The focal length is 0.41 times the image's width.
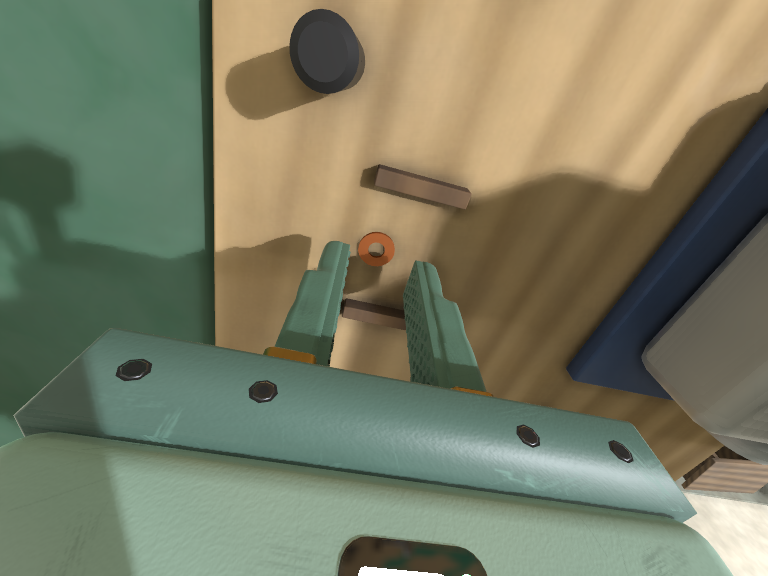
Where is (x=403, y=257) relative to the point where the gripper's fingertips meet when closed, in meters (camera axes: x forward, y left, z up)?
(0.024, -0.013, 0.008)

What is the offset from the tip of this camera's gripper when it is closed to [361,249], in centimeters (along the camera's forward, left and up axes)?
(1.9, 0.9, 1.2)

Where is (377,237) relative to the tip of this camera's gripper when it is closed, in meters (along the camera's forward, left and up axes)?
(0.015, 0.000, 0.018)

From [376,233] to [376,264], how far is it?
18 mm

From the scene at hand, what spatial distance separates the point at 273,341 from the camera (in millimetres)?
207

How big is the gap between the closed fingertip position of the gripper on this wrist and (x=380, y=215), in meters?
0.030

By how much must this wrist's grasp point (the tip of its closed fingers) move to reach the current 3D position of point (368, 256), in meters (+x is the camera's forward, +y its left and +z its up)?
(0.021, 0.005, 0.008)

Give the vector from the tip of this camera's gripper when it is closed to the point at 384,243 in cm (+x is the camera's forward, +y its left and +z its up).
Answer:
(1.7, -0.3, 1.5)

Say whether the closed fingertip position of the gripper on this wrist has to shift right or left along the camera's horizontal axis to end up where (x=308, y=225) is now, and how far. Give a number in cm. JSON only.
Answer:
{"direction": "left", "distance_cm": 3.5}

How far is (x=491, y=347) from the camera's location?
0.691 ft

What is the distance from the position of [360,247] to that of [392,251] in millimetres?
17

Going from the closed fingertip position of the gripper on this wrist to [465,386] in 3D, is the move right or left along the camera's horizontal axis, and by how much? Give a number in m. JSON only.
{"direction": "right", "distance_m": 0.025}

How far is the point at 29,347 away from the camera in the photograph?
228mm

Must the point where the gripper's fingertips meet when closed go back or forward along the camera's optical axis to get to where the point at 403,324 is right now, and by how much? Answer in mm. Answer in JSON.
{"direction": "forward", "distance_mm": 37}

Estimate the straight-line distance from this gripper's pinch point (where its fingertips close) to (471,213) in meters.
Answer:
0.055

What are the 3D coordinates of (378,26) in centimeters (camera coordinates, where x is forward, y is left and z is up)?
(12.4, 0.2, 9.8)

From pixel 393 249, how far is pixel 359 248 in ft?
0.058

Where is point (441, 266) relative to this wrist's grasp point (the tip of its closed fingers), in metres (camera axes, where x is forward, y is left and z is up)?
(0.027, -0.034, 0.004)

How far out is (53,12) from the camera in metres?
0.133

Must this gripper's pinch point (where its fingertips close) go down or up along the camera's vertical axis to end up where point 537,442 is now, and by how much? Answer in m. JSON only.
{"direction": "down", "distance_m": 0.038}
